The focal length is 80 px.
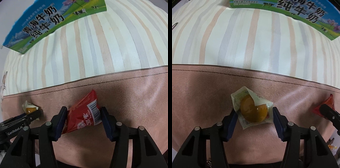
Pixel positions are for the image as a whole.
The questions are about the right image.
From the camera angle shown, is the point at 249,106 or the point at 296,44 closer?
the point at 249,106

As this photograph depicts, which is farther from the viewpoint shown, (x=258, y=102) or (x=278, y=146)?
(x=278, y=146)

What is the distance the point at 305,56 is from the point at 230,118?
0.167m

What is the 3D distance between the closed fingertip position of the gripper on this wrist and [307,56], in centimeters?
14.5

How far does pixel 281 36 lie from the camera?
4.73 inches

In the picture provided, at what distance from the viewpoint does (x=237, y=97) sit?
9.8cm

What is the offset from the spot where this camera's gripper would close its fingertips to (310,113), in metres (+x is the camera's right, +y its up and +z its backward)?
(0.120, -0.022, -0.004)

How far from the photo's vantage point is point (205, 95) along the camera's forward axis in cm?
11.2

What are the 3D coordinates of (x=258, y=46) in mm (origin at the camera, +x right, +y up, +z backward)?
(5, 60, -118)

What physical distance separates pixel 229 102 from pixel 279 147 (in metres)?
0.144

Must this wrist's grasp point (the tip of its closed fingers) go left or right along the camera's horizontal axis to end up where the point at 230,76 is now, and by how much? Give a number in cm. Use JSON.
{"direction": "left", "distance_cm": 3.7}

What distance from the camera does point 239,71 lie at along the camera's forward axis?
11.8 cm

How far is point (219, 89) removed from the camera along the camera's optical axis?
11.5 cm

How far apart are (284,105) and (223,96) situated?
0.101 m

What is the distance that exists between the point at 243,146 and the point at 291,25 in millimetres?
259

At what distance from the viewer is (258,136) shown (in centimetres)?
12.3

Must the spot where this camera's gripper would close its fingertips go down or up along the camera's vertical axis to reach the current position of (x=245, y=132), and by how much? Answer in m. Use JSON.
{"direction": "down", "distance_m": 0.044}

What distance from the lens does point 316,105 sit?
13.6 cm

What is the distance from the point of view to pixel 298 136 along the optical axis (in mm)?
52

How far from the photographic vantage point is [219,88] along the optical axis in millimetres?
116

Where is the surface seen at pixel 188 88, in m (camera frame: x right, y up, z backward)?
(-0.124, -0.006, -0.106)

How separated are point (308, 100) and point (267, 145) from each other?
0.401 feet

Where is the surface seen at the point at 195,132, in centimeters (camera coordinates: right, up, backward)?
(-6.1, -4.8, -5.1)

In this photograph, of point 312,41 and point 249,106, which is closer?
point 249,106

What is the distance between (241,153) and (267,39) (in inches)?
8.82
